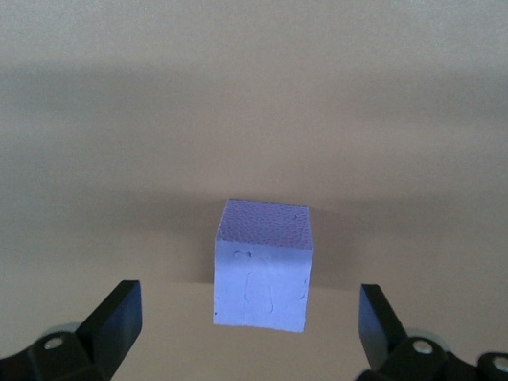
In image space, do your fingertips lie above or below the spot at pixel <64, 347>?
above

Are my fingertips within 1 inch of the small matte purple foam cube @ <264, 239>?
no

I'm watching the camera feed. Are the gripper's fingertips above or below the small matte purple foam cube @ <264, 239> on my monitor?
below

